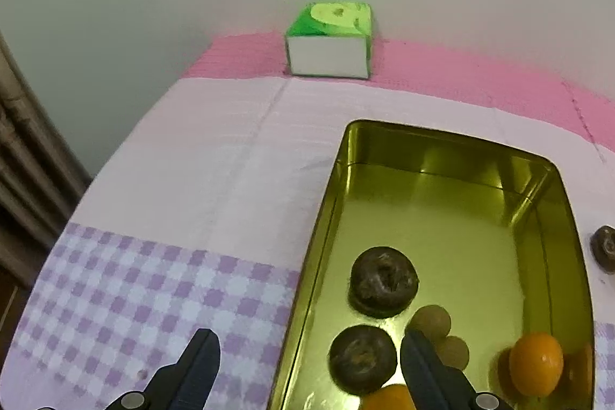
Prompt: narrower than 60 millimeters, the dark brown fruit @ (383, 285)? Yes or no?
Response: Yes

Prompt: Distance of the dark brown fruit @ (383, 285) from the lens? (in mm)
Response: About 188 millimeters

